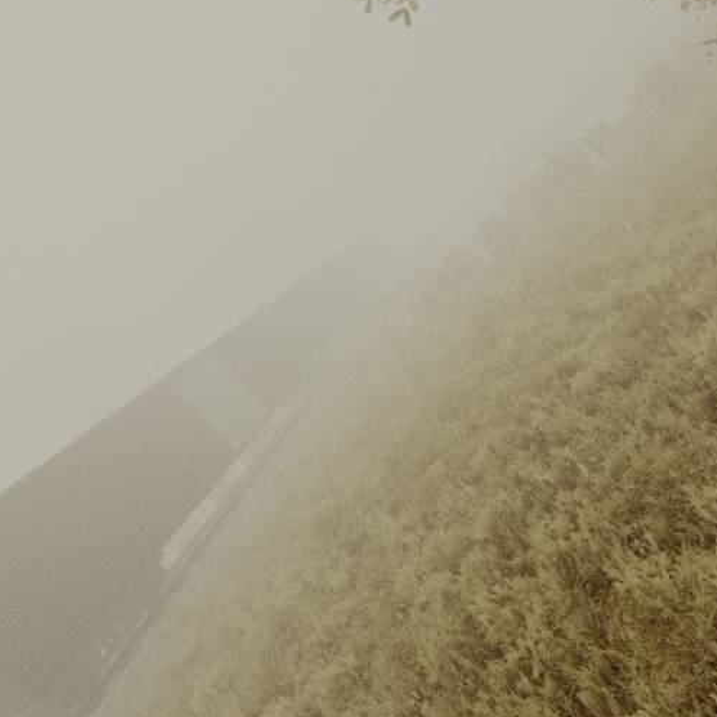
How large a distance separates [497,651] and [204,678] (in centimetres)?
546

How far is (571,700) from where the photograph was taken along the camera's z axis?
336 cm

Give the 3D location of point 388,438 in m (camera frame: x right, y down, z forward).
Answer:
(0.63, 1.62, 9.59)

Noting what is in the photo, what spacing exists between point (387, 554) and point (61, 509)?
30.6 feet

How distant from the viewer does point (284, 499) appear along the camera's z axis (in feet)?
43.1

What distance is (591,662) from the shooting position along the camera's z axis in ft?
11.9

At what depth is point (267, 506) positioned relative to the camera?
13.1 meters

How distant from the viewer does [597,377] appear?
622 centimetres

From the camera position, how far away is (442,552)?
591 centimetres

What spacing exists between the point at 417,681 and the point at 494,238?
15.3 metres

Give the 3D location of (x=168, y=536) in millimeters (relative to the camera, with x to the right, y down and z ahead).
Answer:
(-5191, 4857, 13065)

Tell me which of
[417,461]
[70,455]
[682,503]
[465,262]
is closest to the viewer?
[682,503]

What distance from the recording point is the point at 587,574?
13.7 feet

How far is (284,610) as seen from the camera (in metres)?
8.38

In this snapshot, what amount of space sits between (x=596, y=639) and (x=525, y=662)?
0.61m

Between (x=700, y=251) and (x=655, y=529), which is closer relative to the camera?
(x=655, y=529)

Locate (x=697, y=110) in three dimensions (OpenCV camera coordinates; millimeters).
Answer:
(8424, -6162, 11065)

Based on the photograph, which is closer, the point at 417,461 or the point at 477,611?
the point at 477,611

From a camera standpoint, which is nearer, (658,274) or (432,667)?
(432,667)

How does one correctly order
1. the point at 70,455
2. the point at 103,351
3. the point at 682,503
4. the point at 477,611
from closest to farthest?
the point at 682,503 < the point at 477,611 < the point at 70,455 < the point at 103,351
